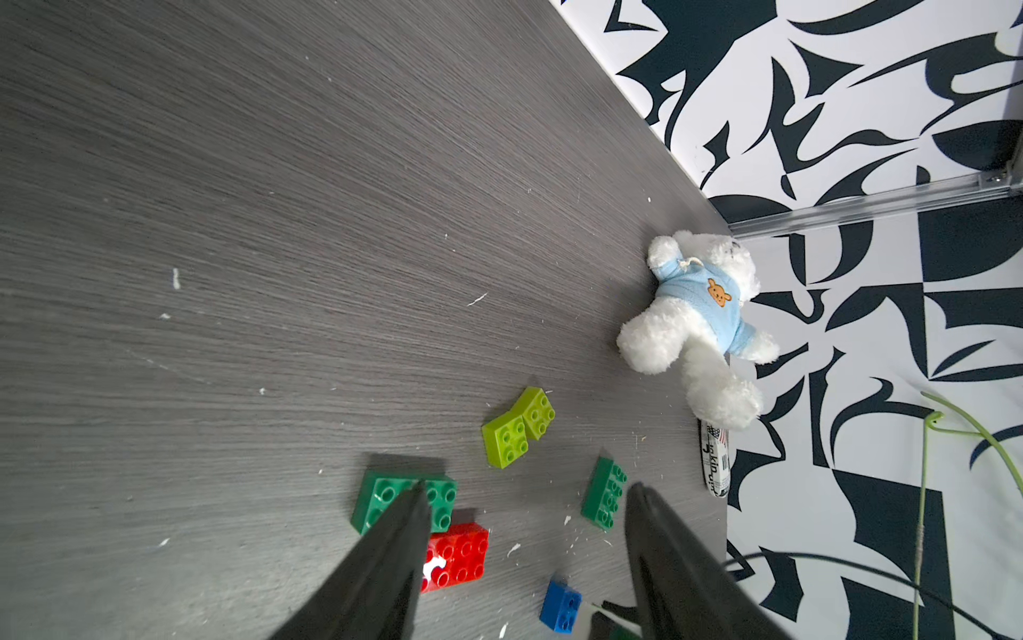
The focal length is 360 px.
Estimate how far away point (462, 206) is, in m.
0.304
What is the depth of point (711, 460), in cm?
61.5
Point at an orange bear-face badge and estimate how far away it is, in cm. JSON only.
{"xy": [715, 289], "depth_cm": 48.5}
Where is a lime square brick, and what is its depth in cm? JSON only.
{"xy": [506, 443], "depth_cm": 29.5}
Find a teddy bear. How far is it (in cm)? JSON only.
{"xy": [690, 323], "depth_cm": 46.5}
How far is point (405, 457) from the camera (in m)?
0.257
